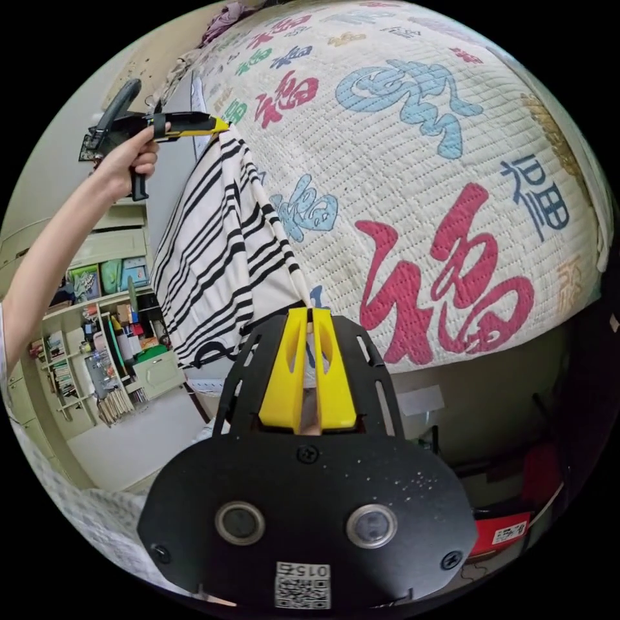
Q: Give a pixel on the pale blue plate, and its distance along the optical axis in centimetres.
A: I don't see any pale blue plate in this image.
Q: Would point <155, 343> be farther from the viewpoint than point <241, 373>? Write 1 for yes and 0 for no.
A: 1
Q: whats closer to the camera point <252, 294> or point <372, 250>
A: Point <372, 250> is the nearer one.
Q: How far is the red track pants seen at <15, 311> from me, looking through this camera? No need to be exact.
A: I don't see any red track pants in this image.
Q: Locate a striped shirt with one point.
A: <219, 259>
